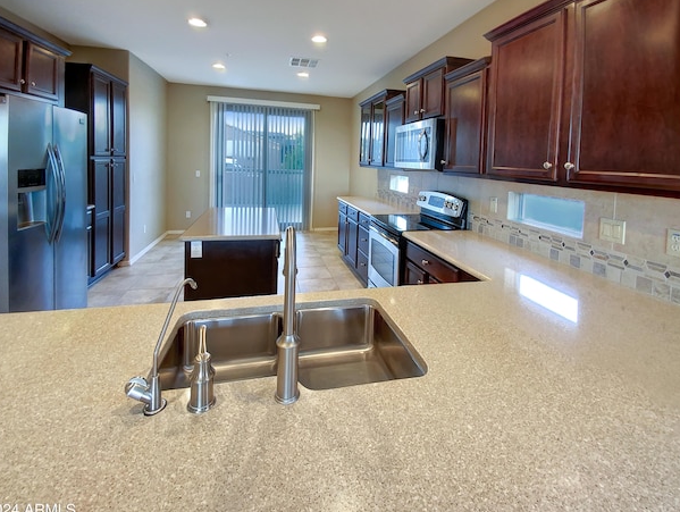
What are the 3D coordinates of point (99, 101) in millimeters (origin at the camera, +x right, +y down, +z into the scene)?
(-2585, -1659, 4599)

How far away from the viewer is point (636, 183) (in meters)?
1.45

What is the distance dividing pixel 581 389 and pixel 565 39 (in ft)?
5.06

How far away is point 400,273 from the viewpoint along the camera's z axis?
3.28 meters

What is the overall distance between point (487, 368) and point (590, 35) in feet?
4.75

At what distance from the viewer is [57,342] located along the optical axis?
45.1 inches

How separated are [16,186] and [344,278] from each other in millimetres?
3349

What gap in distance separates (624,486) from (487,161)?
6.95 ft

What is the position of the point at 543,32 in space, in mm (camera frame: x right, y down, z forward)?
(937, -1030, 1938)

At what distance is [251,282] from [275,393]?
242cm

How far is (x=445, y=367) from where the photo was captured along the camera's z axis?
3.46ft

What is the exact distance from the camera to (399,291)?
66.9 inches

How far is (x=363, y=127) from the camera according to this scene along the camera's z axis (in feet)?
19.7

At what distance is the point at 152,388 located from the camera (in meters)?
0.83

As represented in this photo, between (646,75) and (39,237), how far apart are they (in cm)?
328

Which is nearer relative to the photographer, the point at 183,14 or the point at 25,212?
the point at 25,212

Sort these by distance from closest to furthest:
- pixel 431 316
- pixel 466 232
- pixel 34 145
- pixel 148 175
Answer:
1. pixel 431 316
2. pixel 34 145
3. pixel 466 232
4. pixel 148 175

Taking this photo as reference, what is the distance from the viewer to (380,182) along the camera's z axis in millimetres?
6313

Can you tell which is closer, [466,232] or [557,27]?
[557,27]

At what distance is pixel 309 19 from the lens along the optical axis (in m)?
3.96

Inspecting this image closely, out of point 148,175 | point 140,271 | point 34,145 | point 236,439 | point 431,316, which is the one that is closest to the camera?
point 236,439

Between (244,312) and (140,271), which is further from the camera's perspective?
(140,271)

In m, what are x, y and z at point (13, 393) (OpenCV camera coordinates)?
(-0.68, 0.29, 0.89)
